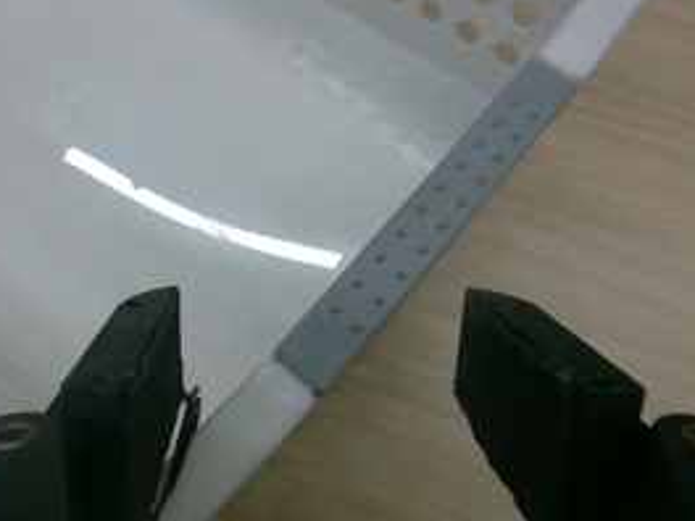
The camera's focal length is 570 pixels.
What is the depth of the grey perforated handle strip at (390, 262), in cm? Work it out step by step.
Physical span ≈ 7.6 cm
Opposite edges: (298, 373), (551, 70)
Span in pixels = √((551 − 298)² + (373 − 70)²) = 395 px
Depth = focal length × physical span ÷ span in pixels = 570 × 7.6 ÷ 395 = 11.0 cm
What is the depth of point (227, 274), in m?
0.191
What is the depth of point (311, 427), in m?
0.171
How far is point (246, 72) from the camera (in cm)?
22.3
